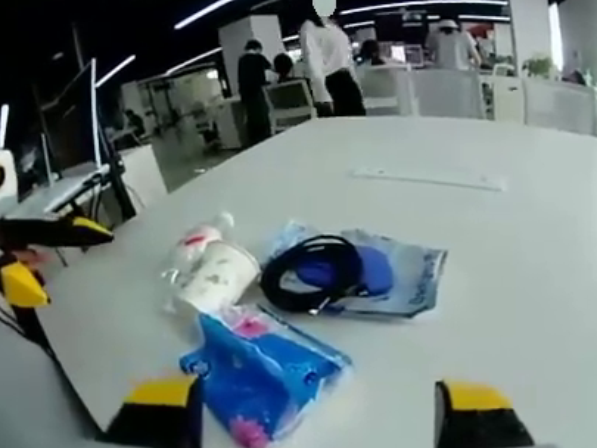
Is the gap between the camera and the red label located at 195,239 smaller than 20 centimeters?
No

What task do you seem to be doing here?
Probably picking up or clearing tabletop items

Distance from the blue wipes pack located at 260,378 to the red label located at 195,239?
Roughly 21.0 centimeters.

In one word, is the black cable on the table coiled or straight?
Coiled

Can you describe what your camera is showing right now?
A white table in an office holds a clear bottle, a paper cup, a coiled black cable and some blue packages, with people in the background.

